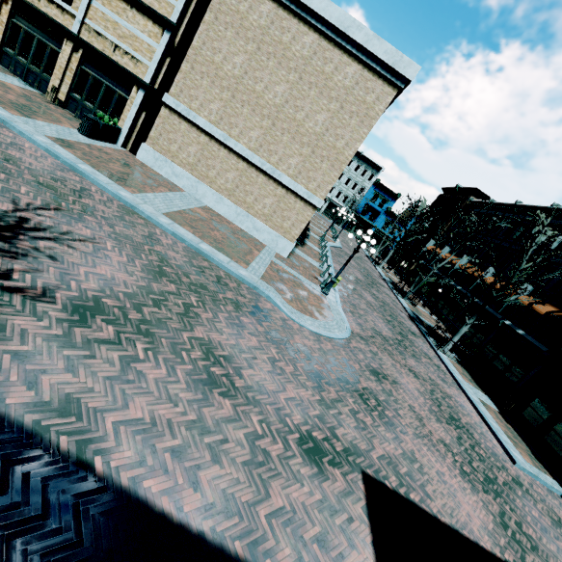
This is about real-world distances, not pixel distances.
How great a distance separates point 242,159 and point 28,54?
12.0m

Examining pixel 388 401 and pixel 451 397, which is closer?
pixel 388 401

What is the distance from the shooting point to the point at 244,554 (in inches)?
154

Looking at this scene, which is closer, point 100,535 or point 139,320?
point 100,535

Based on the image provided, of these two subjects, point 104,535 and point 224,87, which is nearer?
point 104,535

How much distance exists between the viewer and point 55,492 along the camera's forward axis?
3.35 m

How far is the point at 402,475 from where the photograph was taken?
7.06m

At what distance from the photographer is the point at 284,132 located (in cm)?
1466

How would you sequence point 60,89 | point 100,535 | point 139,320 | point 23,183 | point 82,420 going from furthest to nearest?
point 60,89, point 23,183, point 139,320, point 82,420, point 100,535

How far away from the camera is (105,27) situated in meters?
14.1

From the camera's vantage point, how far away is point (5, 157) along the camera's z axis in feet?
27.5

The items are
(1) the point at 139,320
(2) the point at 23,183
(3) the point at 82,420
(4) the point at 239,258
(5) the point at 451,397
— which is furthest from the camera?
(5) the point at 451,397

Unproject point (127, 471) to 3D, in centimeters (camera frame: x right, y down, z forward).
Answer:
(-190, 235, 390)

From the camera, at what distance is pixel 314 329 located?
35.8 feet

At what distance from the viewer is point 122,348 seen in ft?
17.7

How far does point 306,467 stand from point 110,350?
156 inches

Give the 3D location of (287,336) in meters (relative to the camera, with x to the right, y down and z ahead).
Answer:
(0.21, 1.66, 9.35)

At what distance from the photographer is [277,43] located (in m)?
13.6

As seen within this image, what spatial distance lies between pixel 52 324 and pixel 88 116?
40.6 feet

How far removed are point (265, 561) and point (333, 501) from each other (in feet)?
5.73

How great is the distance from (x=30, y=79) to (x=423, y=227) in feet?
155

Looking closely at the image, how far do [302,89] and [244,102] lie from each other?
9.18ft

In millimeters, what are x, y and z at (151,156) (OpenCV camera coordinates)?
(-6626, -6425, 15609)
